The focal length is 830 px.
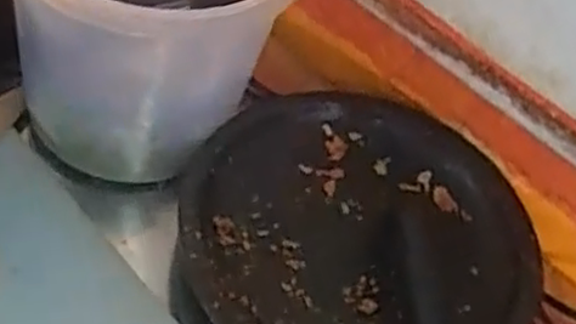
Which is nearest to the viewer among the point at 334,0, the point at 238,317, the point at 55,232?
the point at 238,317

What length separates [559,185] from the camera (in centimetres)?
74.4

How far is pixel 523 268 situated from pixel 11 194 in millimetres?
436

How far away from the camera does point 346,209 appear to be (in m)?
0.76

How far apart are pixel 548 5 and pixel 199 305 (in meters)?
0.36

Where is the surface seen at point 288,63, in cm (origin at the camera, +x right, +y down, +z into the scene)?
(0.0, -9.9, 83.5)

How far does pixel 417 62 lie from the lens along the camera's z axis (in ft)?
2.69

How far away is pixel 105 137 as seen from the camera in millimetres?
696

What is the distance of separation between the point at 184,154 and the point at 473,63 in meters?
0.26

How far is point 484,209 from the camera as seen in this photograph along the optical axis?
763 millimetres

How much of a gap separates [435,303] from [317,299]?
0.10 m

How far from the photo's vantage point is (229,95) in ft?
2.32

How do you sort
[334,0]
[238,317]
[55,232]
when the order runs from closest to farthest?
[238,317] < [55,232] < [334,0]

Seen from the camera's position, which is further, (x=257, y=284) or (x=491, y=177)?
(x=491, y=177)

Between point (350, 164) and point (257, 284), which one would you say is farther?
point (350, 164)

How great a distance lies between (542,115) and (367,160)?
0.503 feet

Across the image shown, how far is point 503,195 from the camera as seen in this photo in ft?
2.52

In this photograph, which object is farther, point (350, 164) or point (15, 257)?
point (350, 164)

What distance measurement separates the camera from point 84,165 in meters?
0.74

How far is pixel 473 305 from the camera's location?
71.3 cm

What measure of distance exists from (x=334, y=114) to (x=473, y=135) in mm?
123

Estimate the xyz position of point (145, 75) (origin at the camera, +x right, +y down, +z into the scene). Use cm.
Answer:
(-11.9, -7.2, 68.3)

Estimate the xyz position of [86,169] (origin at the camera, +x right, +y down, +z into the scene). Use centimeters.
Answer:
(-18.4, 0.7, 74.5)
